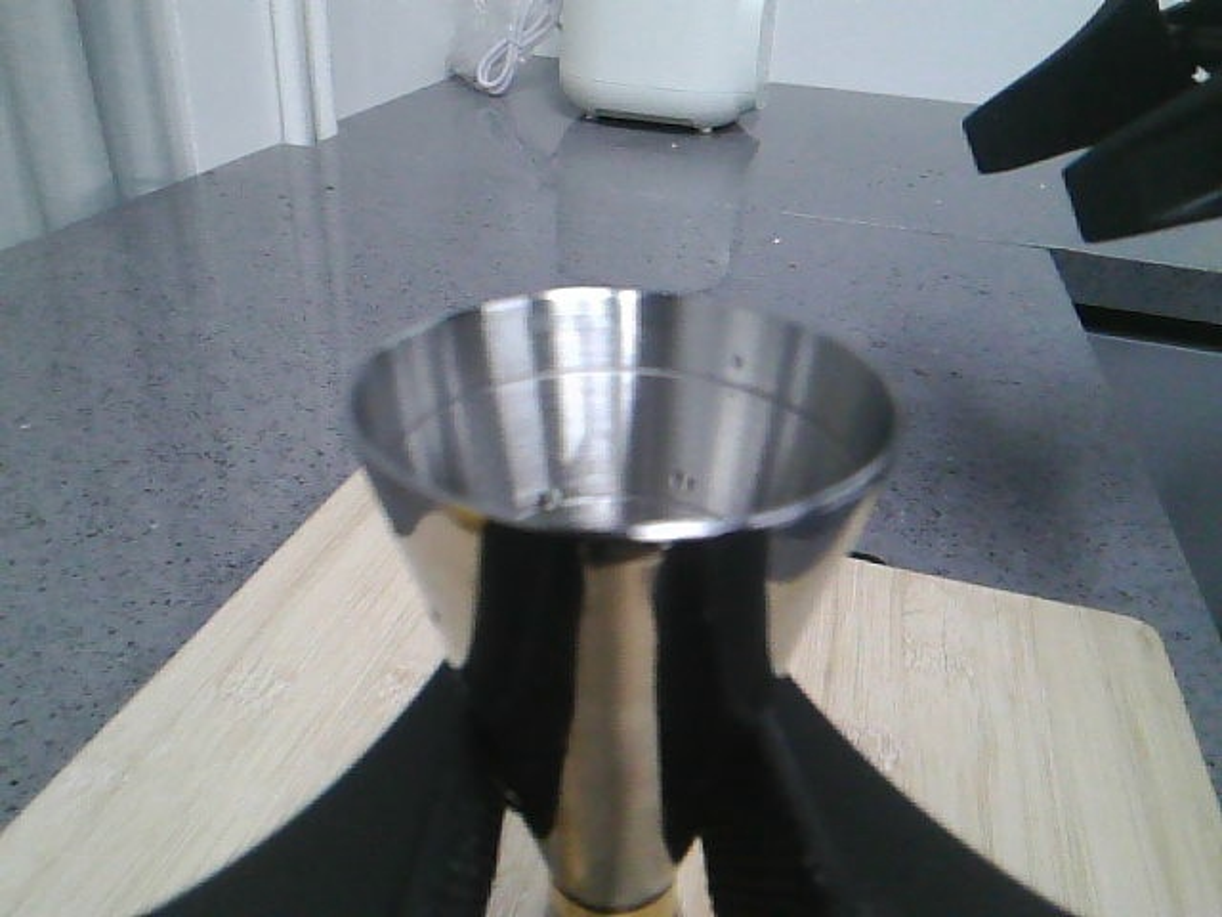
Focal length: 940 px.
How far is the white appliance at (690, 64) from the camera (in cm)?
95.8
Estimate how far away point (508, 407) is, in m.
0.101
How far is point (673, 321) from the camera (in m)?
0.102
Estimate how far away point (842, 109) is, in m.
1.138
